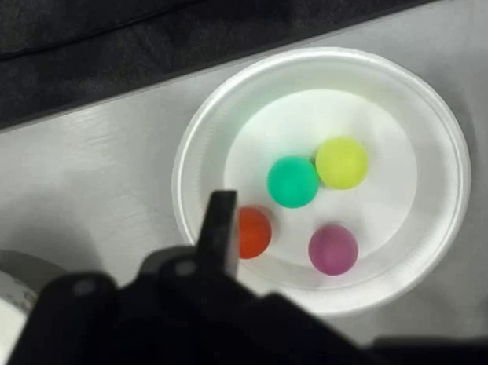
- Suppose the picture is shown in a mirror. Does the yellow ball at (341, 158) then appear on the right?
- No
- Swinging the camera right or left: which one points it more at the yellow ball at (341, 158)?
- Right
